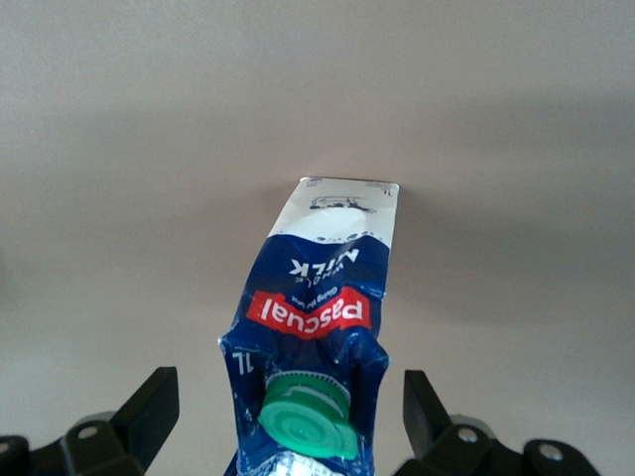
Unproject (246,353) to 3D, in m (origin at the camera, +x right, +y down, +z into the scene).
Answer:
(-0.026, 0.040, 0.134)

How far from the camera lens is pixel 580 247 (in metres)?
0.29

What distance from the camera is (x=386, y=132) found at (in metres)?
0.27

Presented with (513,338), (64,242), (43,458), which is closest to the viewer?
(43,458)

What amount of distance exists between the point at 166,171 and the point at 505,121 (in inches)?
10.16

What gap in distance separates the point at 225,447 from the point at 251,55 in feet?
1.45

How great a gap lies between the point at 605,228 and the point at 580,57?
0.402 ft

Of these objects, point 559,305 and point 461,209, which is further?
point 559,305

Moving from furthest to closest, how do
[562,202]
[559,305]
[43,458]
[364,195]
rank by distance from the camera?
[559,305] → [562,202] → [364,195] → [43,458]

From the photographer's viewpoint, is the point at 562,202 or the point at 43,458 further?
the point at 562,202

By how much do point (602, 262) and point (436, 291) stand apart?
0.12 meters

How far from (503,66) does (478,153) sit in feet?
0.18

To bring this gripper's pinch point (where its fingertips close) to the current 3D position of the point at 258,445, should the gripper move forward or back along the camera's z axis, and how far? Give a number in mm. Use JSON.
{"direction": "back", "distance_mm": 23}

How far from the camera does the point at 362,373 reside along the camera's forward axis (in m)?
0.13

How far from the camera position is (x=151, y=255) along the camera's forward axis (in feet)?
1.16

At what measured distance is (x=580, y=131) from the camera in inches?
9.89

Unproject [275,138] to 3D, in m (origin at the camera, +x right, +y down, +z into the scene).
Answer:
(-0.033, -0.076, 0.287)

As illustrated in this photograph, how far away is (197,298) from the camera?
14.54 inches

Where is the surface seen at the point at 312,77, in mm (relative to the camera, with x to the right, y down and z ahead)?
(-5, -111, 264)

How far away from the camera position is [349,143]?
0.28 metres

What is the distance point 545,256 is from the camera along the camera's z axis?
0.963 ft

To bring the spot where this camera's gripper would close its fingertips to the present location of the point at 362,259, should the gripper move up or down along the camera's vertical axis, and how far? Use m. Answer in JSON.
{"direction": "up", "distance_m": 0.051}

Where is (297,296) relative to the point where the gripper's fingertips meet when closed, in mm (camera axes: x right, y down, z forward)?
(1, -36, 0)

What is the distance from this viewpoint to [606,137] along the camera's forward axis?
0.820ft

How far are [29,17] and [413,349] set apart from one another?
403 mm

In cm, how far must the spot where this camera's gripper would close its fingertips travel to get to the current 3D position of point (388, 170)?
17.5

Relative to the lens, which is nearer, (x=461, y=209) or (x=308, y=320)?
(x=308, y=320)
